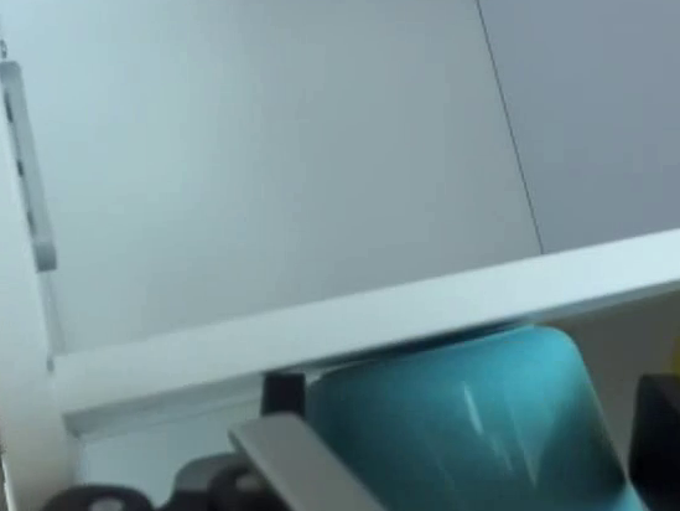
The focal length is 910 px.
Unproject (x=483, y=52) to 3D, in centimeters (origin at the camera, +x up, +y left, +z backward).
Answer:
(10.6, -7.5, -48.7)

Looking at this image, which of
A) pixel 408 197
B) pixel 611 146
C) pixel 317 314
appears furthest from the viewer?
pixel 408 197

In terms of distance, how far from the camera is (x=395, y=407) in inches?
5.77

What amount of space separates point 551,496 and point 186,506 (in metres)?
0.061

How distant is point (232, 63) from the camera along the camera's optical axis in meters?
0.451

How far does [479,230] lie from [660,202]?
0.110 metres

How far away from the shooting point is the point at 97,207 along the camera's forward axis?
0.420 m

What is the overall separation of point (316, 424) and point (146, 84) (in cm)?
31.8

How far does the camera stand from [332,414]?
15.0 centimetres

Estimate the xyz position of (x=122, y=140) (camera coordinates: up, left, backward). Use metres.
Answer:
(0.054, 0.103, -0.428)

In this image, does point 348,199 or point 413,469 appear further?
point 348,199

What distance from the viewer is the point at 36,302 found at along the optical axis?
0.132 metres

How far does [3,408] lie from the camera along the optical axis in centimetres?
12.7

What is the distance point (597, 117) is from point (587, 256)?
26.6cm

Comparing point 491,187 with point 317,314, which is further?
point 491,187

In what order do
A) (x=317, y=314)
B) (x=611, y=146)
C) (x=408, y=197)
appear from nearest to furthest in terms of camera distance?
1. (x=317, y=314)
2. (x=611, y=146)
3. (x=408, y=197)

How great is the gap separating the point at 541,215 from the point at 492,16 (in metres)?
0.105

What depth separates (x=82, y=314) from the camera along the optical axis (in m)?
0.410

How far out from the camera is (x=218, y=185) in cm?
43.7

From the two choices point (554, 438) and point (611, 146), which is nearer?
point (554, 438)

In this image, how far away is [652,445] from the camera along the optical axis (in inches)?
6.25

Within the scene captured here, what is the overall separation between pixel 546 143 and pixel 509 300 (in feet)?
1.028

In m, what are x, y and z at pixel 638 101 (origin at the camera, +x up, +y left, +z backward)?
(0.063, -0.122, -0.380)
